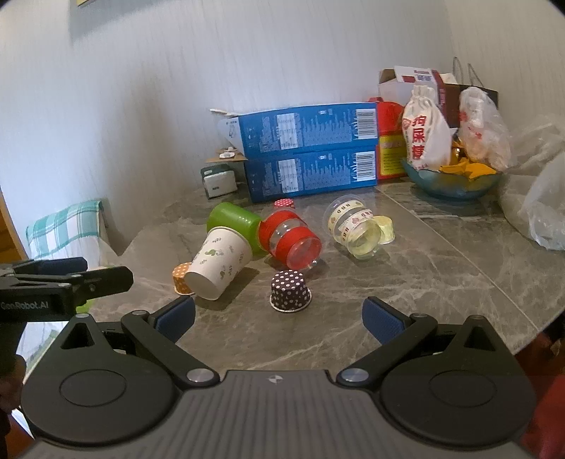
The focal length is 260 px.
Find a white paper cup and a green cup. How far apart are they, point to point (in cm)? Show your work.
White paper cup: pixel (224, 252), depth: about 31.6 cm
Green cup: pixel (226, 214), depth: about 39.6 cm
Offset across the image: about 5.5 cm
Depth offset = 39.6 - 31.6 = 8.0 cm
Total distance = sqrt(offset across the image^2 + depth offset^2) = sqrt(5.5^2 + 8.0^2) = 9.7 cm
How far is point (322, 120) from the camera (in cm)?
51.7
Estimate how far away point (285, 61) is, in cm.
66.7
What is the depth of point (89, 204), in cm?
73.4
